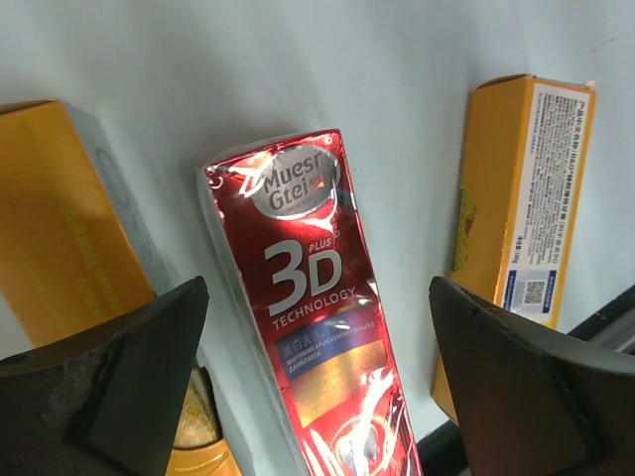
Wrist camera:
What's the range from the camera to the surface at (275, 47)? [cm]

~17.8 centimeters

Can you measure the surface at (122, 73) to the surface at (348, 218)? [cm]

~11.1 centimeters

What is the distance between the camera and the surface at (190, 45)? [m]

~0.166 meters

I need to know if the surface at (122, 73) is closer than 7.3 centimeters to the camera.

no

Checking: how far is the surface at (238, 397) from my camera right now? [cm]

~20.1 centimeters

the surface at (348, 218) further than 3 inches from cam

yes

